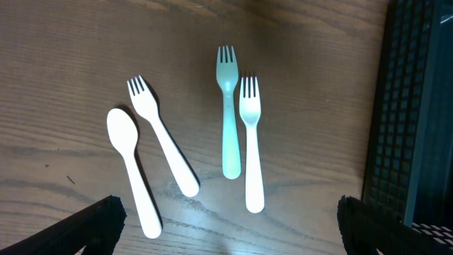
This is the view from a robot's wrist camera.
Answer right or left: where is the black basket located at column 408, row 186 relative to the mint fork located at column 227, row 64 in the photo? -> right
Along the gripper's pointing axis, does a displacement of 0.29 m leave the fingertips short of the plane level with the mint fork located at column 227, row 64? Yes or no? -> No
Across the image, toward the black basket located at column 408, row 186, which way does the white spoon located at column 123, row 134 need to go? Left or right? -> right
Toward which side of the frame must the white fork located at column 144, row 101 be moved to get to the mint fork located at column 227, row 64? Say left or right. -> right
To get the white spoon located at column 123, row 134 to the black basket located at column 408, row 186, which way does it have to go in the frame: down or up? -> down
